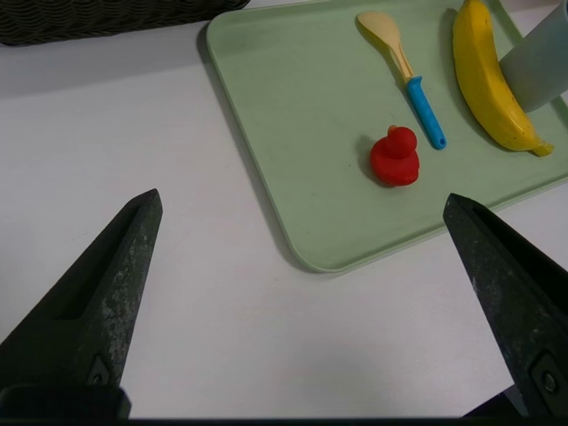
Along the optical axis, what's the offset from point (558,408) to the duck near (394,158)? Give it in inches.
The duck near (394,158) is 10.5 inches farther back.

